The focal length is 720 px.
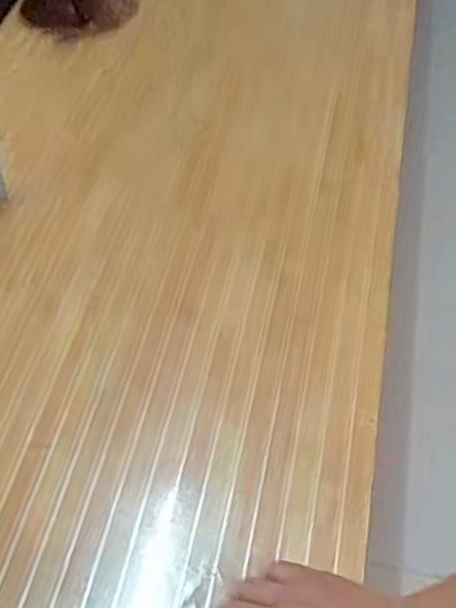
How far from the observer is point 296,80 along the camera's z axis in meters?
0.900

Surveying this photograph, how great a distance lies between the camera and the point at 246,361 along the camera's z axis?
58.0 cm

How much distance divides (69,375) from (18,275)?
114 mm

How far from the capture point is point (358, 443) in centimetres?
54.1

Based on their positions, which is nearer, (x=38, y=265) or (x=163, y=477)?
(x=163, y=477)

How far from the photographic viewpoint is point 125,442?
535mm

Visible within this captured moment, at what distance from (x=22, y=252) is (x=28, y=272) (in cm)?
2.6

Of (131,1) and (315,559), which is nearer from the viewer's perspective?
(315,559)

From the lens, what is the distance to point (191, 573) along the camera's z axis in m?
0.475

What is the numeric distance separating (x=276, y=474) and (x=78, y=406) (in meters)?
0.161

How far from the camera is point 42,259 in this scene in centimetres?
62.2

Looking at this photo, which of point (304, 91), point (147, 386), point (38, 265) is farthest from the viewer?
point (304, 91)

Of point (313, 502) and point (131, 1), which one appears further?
point (131, 1)

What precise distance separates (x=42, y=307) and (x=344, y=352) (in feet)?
0.830

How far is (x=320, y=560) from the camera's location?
0.476 metres

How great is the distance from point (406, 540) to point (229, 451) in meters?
0.806

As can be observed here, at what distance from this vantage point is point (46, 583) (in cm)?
47.3

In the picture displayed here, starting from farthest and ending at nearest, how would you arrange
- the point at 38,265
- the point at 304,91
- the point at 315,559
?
the point at 304,91, the point at 38,265, the point at 315,559

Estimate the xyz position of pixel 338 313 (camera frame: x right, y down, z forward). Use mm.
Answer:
(94, 8, 608)

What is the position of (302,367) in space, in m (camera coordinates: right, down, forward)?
(0.060, 0.052, 0.579)

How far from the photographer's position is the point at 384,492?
127.5cm

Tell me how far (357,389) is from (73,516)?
0.784ft

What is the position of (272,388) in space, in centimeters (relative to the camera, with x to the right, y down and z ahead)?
(3.5, 6.8, 56.9)
